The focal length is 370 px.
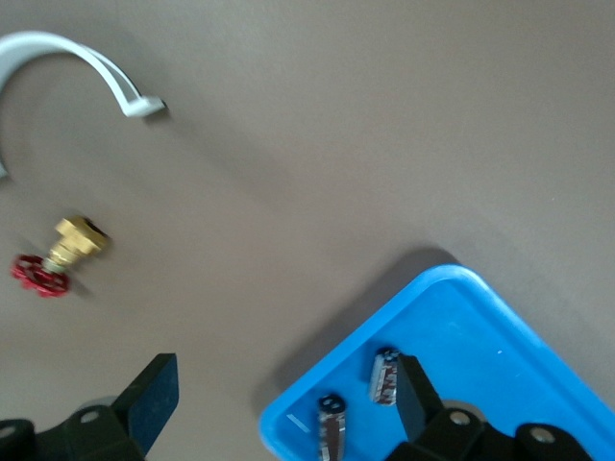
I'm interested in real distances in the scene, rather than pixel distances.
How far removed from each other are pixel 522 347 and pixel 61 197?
1.482 ft

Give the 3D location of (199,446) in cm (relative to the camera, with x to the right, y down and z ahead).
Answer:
(-12.4, 23.5, 41.0)

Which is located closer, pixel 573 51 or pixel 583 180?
pixel 573 51

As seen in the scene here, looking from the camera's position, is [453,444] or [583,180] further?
[583,180]

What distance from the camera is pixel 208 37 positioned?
0.315 meters

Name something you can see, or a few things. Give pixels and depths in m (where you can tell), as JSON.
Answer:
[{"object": "red handle", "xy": [40, 279], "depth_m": 0.340}, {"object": "capacitors", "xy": [332, 427], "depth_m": 0.357}, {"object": "ring", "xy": [40, 42]}]

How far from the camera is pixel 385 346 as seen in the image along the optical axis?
364mm

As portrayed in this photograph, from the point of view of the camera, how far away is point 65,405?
41.1 centimetres

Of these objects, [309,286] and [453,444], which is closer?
[453,444]

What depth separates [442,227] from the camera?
0.336m

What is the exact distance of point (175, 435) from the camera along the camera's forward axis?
0.410m

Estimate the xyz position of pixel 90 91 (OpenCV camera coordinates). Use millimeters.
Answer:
(-197, -128, 331)

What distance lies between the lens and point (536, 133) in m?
0.313

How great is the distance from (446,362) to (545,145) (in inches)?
8.59

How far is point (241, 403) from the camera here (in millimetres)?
394

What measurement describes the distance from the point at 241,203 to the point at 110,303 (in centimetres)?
17.5

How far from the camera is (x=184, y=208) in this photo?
1.147 feet

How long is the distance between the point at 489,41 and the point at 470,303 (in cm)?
22.6
